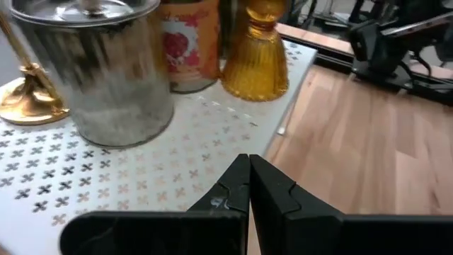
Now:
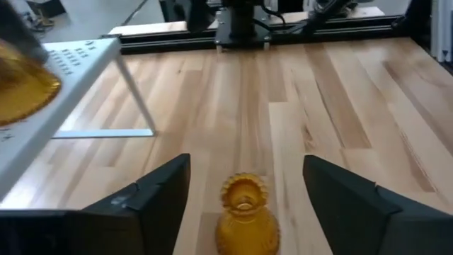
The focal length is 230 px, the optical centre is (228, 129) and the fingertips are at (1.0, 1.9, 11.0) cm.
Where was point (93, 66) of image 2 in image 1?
[304, 73]
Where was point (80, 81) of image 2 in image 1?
[299, 84]
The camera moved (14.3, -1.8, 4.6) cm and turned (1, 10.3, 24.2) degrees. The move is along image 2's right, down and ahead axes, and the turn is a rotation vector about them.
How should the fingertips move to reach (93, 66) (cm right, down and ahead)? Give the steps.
Same point in image 1: (304, 73)
Lens distortion: small
Corrected for the turn = (304, 73) rotated by (-1, -10.3, -24.2) degrees = (234, 62)
Shift in x = 234 - 93 = 141 px
Pixels from centre = 234 - 228 = 6 px
Depth = (focal length * move right - pixels from centre * move ahead) / shift = (230 * 14.3 - 6 * 4.6) / 141 = (3289 - 27.6) / 141 = 3261.4 / 141 = 23.1 cm
Right of the camera = (x - centre x) * depth / focal length = (93 - 228) * 23.1 / 230 = -13.6 cm
Down from the camera = (y - centre y) * depth / focal length = (66 - 129) * 23.1 / 230 = -6.3 cm
Offset = (right, down, depth) - fingertips = (-13.6, -6.3, 23.1) - (1.0, 1.9, 11.0) = (-14.6, -8.2, 12.1) cm
Would closing now pinch that exact spot? no
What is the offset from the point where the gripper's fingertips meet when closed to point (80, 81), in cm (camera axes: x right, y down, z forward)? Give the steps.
Same point in image 1: (299, 84)
Lens distortion: small
Corrected for the turn = (299, 84) rotated by (-1, -10.3, -24.2) degrees = (234, 73)
Shift in x = 234 - 80 = 154 px
Pixels from centre = 234 - 228 = 6 px
Depth = (focal length * move right - pixels from centre * move ahead) / shift = (230 * 14.3 - 6 * 4.6) / 154 = (3289 - 27.6) / 154 = 3261.4 / 154 = 21.2 cm
Right of the camera ≈ -13.8 cm
Down from the camera ≈ -4.4 cm
Offset = (right, down, depth) - fingertips = (-13.8, -4.4, 21.2) - (1.0, 1.9, 11.0) = (-14.8, -6.3, 10.2) cm
Would closing now pinch that exact spot? no
